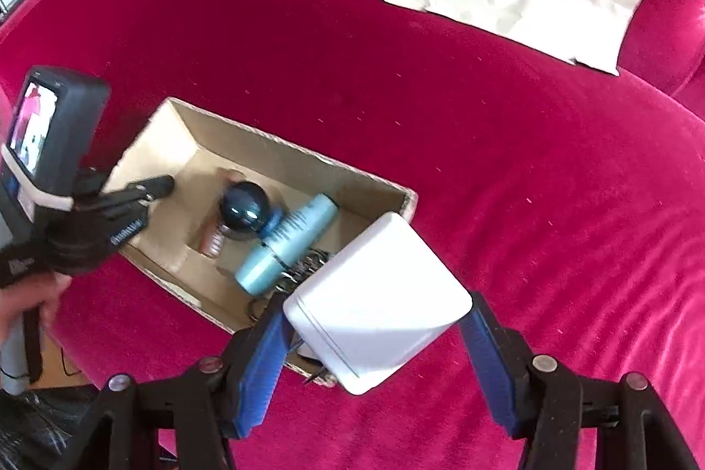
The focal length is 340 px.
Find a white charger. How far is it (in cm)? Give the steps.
Position in the image: (385, 296)
Opposite edges: (315, 355), (435, 255)
Size in the image = sqrt((435 - 315)^2 + (355 - 255)^2) = 156 px
Physical size ≈ 4.8 cm
Distance = focal length * physical size / size in the image = 340 * 4.8 / 156 = 10.5 cm
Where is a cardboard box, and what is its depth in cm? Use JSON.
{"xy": [186, 142], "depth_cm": 26.0}
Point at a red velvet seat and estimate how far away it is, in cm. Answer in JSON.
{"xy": [609, 225], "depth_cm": 25.4}
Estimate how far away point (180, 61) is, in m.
0.330
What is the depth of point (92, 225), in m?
0.139
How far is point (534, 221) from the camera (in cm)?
25.7
